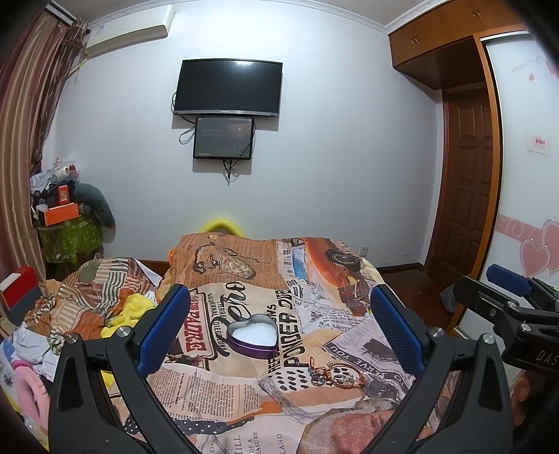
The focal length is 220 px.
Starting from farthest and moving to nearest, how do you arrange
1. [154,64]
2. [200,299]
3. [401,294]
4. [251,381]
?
[401,294]
[154,64]
[200,299]
[251,381]

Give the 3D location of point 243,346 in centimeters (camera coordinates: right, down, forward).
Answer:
(-6.4, 21.5, 33.2)

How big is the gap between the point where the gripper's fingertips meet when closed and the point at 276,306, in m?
0.38

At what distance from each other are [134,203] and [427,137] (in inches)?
106.77

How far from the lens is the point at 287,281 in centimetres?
67.0

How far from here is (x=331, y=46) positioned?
1291mm

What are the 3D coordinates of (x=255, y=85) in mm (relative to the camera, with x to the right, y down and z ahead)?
(-168, -954, 1238)

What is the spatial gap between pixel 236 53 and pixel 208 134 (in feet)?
2.31

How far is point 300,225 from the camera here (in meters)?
1.65

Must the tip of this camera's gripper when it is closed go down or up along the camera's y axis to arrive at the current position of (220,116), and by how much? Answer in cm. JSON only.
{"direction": "up", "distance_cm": 75.9}

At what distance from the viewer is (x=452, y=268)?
5.076 feet

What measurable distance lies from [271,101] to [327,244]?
1.03 metres

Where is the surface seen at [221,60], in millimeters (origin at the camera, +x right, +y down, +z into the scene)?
(-412, -1154, 1134)

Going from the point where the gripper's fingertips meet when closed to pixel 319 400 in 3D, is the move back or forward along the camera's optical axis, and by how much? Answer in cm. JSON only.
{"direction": "forward", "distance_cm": 8.1}

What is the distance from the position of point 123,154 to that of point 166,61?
79.1cm

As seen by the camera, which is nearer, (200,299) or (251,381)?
(251,381)

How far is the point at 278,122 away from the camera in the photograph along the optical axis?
4.623 ft

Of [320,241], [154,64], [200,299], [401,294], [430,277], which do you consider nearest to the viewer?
[200,299]

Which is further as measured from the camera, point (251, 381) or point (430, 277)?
point (430, 277)

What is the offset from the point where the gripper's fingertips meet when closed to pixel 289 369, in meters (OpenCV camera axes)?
(0.015, 0.190, 0.148)

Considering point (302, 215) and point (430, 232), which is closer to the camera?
point (302, 215)

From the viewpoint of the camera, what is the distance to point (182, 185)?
1.40 meters

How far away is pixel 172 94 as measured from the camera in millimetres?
1195

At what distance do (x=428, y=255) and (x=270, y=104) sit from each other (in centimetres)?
210.7

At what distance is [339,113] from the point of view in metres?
1.47

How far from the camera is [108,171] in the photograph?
1224 mm

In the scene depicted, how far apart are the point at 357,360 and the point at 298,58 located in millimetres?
1813
